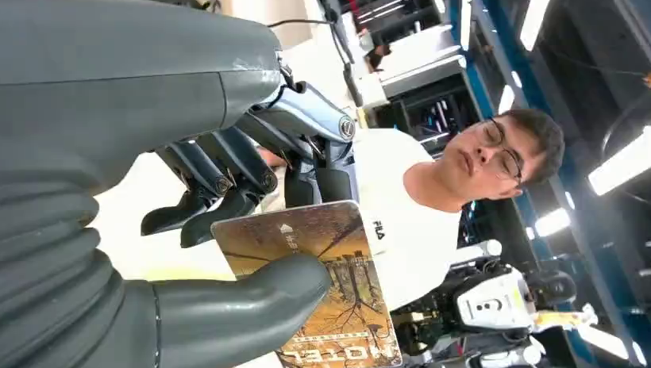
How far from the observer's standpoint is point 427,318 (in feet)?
6.640

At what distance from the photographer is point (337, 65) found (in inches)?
22.77

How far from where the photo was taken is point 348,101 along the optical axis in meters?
0.654

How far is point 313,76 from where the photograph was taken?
592mm

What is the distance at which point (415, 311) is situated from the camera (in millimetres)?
2098

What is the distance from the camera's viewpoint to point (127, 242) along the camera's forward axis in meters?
0.378

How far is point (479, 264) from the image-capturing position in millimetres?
1949
